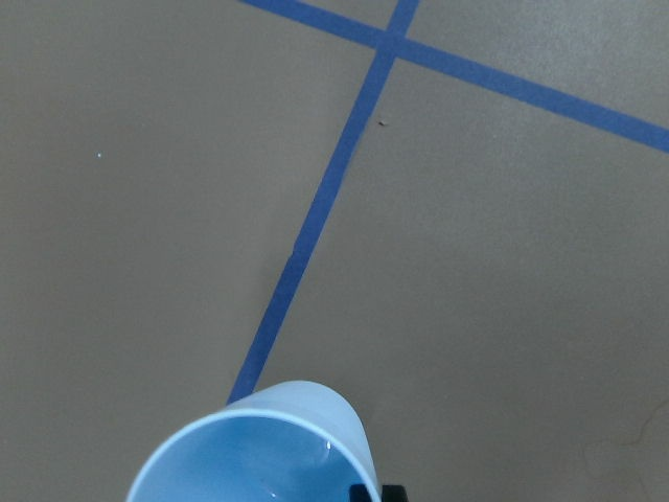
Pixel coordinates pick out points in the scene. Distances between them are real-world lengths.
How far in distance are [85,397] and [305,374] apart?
0.376 ft

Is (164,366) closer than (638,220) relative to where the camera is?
No

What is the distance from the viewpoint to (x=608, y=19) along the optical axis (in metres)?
0.224

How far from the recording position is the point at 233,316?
0.238m

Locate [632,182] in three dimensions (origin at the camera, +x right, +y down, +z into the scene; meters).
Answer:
(0.136, -0.030, 0.219)

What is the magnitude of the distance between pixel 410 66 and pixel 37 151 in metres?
0.200

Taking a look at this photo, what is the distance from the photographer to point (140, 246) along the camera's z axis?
0.246 m

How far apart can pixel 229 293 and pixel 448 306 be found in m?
0.107

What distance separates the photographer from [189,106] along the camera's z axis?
247mm

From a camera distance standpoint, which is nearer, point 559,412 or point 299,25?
point 559,412

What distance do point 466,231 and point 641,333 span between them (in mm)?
89

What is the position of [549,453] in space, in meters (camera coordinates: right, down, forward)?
(0.097, 0.092, 0.217)

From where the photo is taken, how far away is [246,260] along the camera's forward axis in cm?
23.9

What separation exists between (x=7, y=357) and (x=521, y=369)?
0.258 m

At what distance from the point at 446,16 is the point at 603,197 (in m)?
0.113

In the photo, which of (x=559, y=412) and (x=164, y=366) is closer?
(x=559, y=412)

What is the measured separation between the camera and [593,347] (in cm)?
21.7

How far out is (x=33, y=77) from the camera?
0.848ft

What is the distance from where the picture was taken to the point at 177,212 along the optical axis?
0.802 feet

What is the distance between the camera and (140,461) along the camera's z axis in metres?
0.240

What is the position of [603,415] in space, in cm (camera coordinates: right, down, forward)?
(12.0, 7.5, 21.5)
